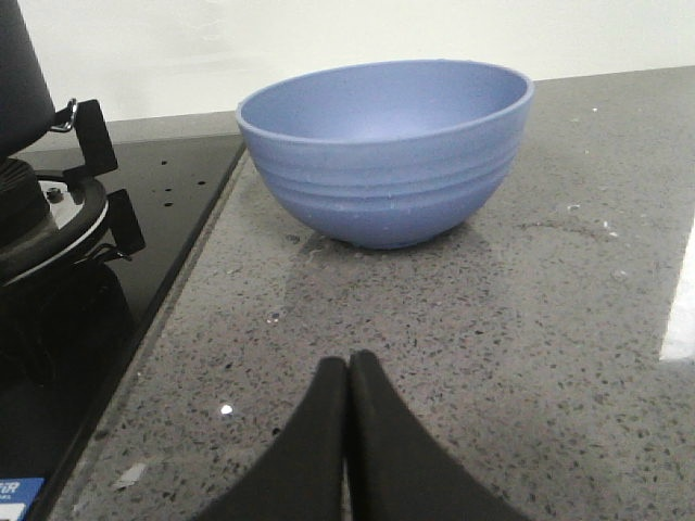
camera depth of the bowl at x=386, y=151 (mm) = 214
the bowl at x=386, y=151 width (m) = 0.125
